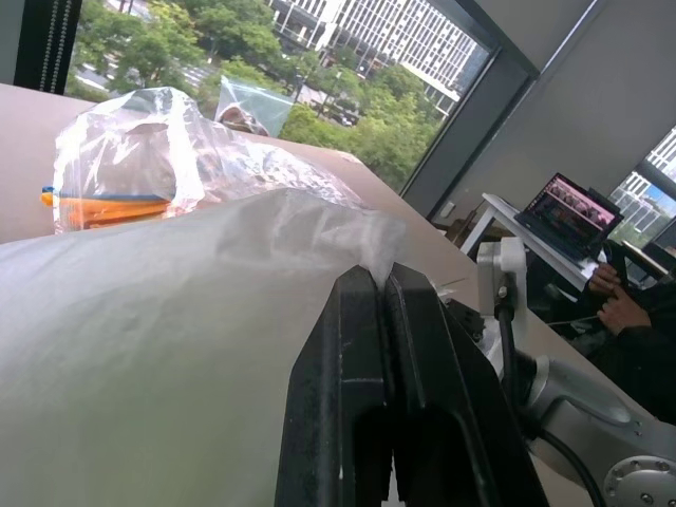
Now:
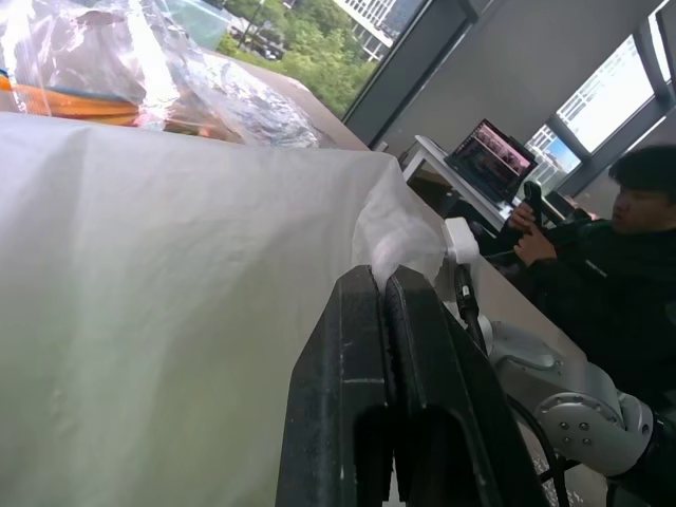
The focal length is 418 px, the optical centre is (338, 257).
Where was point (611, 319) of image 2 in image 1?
out of view
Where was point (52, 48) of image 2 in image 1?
[101, 162]
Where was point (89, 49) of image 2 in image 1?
[135, 157]
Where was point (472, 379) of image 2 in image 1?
on the gripper
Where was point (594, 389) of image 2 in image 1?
out of view
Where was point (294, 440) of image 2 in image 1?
on the gripper
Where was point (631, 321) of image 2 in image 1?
out of view
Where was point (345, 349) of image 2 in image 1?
on the gripper
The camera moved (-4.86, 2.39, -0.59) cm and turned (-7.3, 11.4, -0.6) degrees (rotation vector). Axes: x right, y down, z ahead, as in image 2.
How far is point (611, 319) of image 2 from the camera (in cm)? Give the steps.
In image 1: out of view, so can't triangulate
Depth ≈ 88.7 cm
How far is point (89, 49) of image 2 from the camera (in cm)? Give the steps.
In image 1: (135, 157)
Lens distortion: small
With the camera's turn undone = (135, 157) rotated by (7.3, -11.4, 0.6) degrees = (9, 77)
Disparity in x = 9 - 89 = -80 px
Pixels from centre = 9 - 338 = -329 px
Depth = (focal length * move right - pixels from centre * move ahead) / disparity = (418 * (-4.86) - (-329) * (-0.59)) / (-80) = (-2031.48 - 194.11) / (-80) = -2225.59 / (-80) = 27.8 cm
